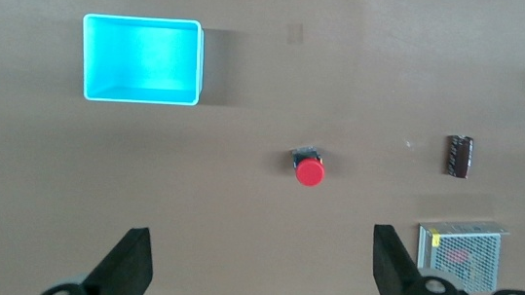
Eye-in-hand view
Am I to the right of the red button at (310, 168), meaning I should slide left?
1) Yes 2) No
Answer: 2
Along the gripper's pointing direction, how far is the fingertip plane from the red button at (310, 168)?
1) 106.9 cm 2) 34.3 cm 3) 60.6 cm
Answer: 2
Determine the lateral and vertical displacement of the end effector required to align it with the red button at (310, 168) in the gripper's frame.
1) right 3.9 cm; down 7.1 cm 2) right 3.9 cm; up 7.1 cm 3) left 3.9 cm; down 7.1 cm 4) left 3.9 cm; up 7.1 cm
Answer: 1
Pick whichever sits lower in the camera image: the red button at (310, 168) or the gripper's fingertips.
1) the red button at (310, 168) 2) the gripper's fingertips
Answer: 2
